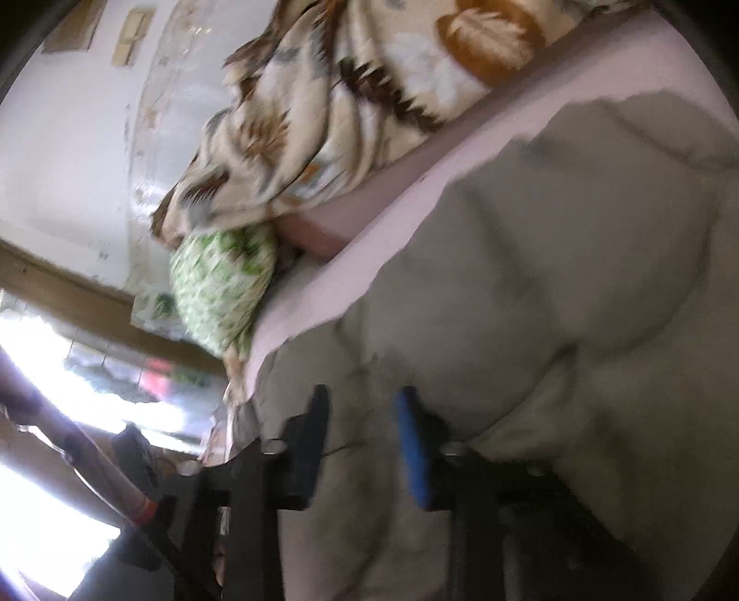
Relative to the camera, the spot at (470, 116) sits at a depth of 0.25 metres.
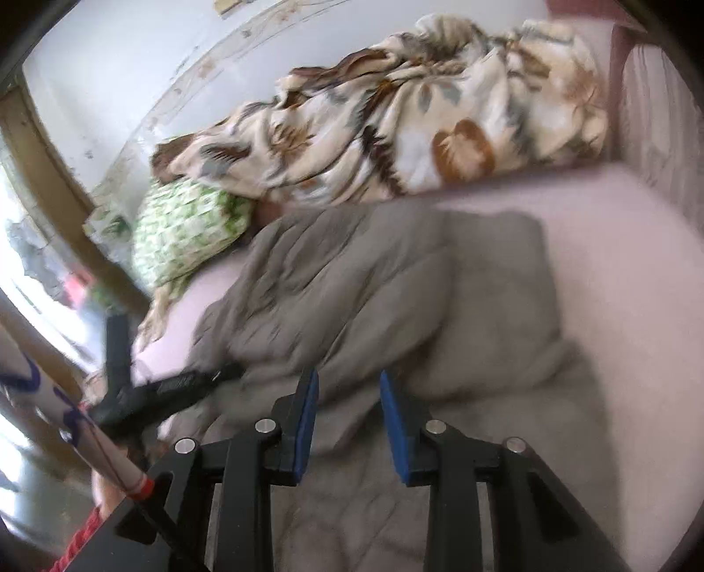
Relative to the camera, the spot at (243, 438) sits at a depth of 0.07 metres.
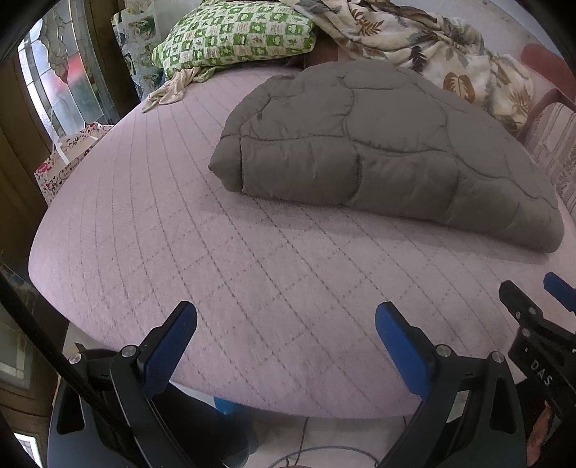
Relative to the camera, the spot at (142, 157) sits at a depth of 0.30 metres.
